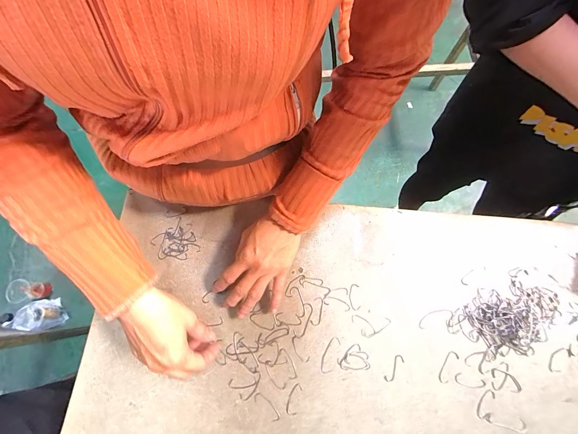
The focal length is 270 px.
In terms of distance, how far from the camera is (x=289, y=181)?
0.336 m

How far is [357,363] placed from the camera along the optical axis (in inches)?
14.21

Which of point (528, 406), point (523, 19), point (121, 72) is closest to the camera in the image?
point (121, 72)

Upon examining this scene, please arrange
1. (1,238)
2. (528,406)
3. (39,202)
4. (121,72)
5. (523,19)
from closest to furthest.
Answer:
1. (121,72)
2. (39,202)
3. (523,19)
4. (528,406)
5. (1,238)

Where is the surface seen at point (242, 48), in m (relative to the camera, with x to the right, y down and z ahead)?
(-0.026, -0.096, 0.152)

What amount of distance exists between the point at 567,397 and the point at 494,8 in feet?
1.683

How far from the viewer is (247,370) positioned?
0.362m

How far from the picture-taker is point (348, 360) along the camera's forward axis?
36.2 cm

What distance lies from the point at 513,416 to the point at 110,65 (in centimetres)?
54.9

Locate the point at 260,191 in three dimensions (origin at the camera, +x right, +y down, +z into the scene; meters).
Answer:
(-0.038, -0.034, 0.349)

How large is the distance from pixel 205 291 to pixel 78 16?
0.338m

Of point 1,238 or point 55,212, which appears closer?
point 55,212

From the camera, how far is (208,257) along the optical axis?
0.405m

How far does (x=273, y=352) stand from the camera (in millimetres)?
367

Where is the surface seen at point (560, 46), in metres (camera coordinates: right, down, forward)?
(0.331, -0.207, 0.324)

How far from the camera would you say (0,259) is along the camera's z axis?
1.299m

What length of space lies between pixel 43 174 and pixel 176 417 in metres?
0.327

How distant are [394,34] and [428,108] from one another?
4.957 ft

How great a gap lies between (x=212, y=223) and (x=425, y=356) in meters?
0.359

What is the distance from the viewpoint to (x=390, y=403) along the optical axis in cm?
34.7

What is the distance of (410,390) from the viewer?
0.350 metres

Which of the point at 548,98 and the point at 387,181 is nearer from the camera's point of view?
the point at 548,98
